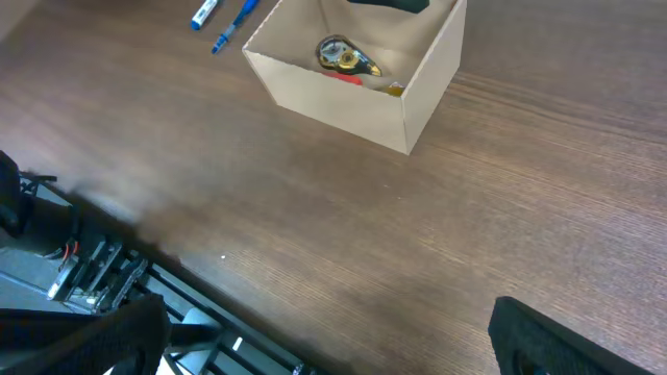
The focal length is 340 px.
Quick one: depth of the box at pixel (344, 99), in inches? about 13.3 inches
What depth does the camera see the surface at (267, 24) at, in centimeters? about 37.7 centimeters
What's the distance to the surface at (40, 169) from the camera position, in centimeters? about 53.0 centimeters
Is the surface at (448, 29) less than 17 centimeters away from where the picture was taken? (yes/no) no
